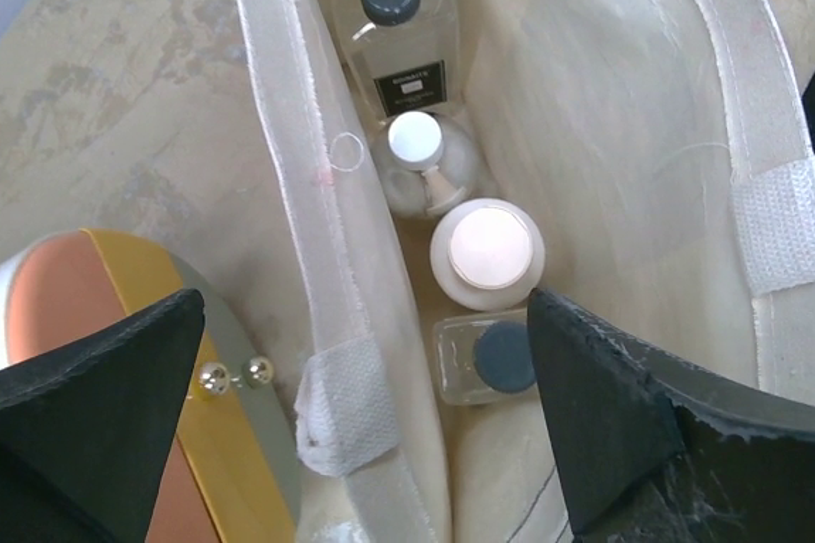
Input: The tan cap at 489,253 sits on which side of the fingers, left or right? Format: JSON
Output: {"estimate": "right"}
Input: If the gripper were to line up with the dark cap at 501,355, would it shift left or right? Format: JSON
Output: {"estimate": "right"}
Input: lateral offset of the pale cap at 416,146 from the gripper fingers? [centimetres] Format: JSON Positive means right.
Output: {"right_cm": 2.2}
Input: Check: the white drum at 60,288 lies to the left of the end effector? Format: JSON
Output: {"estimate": true}
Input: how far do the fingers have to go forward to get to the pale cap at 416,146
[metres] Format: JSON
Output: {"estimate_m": 0.154}
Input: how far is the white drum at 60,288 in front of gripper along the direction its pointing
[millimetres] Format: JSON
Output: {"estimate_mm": 72}
